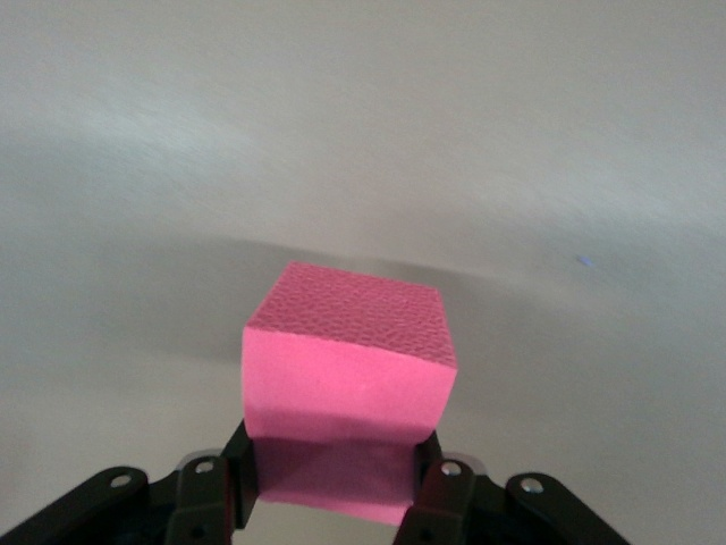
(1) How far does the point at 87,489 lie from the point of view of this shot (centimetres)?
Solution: 10.3 cm
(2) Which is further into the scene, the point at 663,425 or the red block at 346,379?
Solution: The point at 663,425
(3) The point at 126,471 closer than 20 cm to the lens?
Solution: Yes
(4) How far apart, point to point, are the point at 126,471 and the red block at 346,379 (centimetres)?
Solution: 5.9 cm
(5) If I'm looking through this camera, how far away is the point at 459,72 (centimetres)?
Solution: 22.9 cm
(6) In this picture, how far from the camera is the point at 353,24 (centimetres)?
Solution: 22.5 cm
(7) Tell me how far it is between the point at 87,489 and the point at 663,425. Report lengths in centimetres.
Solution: 29.9 cm
